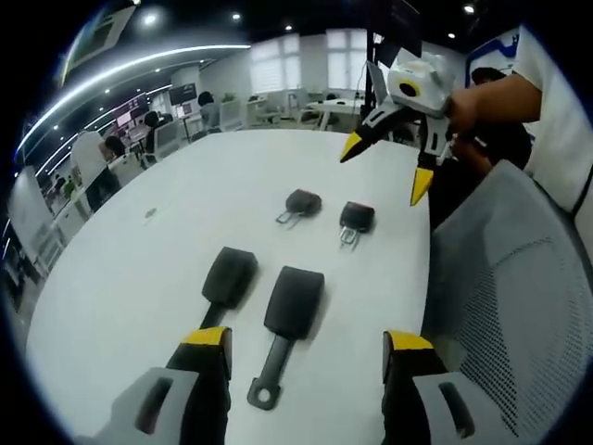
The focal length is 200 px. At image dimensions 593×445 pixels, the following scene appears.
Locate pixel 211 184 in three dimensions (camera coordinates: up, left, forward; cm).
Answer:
(12.6, 22.8, 43.0)

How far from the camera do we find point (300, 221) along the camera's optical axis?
1.037 feet

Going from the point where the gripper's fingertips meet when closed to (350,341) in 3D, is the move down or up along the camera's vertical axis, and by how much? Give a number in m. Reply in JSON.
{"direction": "down", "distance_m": 0.050}

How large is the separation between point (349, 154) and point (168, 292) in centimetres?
31.8

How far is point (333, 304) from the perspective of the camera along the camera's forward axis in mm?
211

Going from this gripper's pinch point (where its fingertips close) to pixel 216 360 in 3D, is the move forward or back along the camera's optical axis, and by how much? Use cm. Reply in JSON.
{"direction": "back", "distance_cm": 4.9}

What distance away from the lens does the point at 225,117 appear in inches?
86.43

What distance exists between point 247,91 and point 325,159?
480.3 centimetres

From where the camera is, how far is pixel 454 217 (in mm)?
243

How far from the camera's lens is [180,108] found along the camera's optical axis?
2277 millimetres

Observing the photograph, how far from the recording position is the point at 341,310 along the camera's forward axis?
0.206 meters

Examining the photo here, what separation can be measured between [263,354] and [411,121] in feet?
1.144

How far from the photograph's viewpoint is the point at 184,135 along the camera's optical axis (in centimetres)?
222.9

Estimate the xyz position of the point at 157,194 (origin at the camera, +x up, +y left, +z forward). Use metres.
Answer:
(0.122, 0.425, 0.439)

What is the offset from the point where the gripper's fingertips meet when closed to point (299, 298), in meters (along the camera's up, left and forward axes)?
(-0.004, 0.009, 0.075)

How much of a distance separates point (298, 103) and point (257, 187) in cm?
356.4

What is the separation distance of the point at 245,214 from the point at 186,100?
3.394 m

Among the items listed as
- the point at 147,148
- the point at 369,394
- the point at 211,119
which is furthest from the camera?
the point at 211,119

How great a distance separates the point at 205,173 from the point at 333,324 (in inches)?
19.92

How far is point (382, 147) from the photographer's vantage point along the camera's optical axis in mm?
571

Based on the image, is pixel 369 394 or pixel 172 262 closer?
pixel 369 394

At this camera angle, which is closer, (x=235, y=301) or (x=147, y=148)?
(x=235, y=301)

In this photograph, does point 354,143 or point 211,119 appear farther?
point 211,119

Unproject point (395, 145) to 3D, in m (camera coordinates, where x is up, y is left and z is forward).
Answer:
(0.329, -0.324, 0.600)

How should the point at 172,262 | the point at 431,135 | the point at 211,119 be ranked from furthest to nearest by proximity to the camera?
the point at 211,119 > the point at 172,262 > the point at 431,135

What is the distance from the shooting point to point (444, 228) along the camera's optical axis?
26.2cm

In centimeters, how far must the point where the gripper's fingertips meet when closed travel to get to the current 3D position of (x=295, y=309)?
7.1
